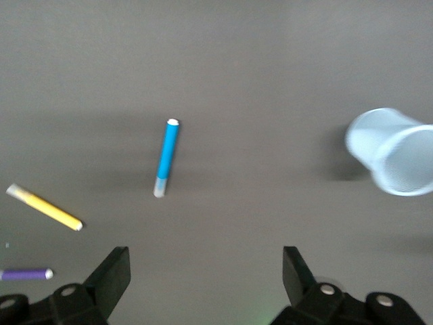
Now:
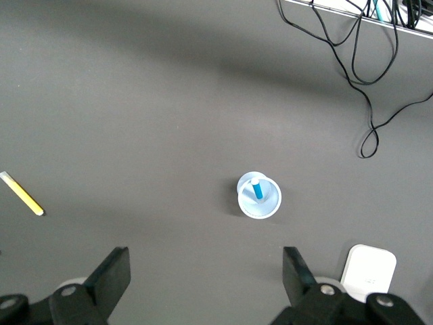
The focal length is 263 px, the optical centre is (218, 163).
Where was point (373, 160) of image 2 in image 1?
out of view
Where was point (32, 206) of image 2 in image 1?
[64, 220]
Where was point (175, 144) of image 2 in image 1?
[239, 92]
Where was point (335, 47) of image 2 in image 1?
out of view
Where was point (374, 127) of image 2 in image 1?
out of view
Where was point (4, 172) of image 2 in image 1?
[13, 186]
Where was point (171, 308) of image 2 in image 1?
[271, 300]
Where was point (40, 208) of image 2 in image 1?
[76, 221]
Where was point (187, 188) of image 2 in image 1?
[270, 156]
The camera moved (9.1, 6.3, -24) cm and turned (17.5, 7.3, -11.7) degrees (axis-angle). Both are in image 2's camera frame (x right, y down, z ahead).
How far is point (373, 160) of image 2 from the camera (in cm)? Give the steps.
In image 1: out of view, so can't triangulate
Depth by eye ≈ 64.3 cm
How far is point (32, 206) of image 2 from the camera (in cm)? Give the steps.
In image 1: (64, 220)
Lens distortion: small
Corrected for the turn = (64, 220) rotated by (-17.5, -7.3, 11.7) degrees = (-25, 278)
Shift in y = 278 − 206 = 72 px
Pixels from centre = 278 − 163 = 115 px
Depth = (focal length × move down − pixels from centre × move ahead) / shift = (263 × 6.3 − 115 × (-24)) / 72 = (1656.9 − (-2760)) / 72 = 4416.9 / 72 = 61.3 cm
